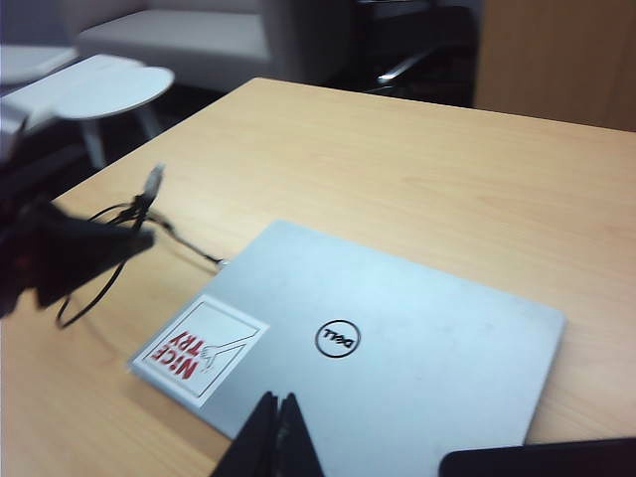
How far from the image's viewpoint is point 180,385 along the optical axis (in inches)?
15.19

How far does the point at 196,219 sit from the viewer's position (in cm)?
60.2

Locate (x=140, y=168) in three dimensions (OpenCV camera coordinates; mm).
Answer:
(-294, -110, 729)

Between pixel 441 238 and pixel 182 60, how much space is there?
2.314m

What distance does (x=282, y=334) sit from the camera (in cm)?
41.1

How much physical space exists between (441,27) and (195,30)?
1361 mm

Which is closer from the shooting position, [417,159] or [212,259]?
[212,259]

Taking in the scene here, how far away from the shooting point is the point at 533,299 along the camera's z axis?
426mm

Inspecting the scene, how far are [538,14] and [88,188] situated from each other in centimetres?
164.4

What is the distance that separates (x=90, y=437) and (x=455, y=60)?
79.44 inches

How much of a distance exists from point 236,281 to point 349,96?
19.14 inches

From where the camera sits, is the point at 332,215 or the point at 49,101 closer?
the point at 332,215

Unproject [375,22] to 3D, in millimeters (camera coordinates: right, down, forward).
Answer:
(252, -1052, 2223)

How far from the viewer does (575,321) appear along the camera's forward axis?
40.1 cm

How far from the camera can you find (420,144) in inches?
26.20

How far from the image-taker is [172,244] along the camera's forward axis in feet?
1.863

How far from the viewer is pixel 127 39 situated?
262.0cm

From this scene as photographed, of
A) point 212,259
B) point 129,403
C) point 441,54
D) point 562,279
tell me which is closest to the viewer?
point 129,403

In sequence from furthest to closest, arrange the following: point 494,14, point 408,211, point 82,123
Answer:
point 82,123
point 494,14
point 408,211

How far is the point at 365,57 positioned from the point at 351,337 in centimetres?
181.6

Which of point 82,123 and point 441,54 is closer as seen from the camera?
point 441,54

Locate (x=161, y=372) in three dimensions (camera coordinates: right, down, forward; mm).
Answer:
(-143, 119, 399)

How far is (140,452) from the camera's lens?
0.367 m
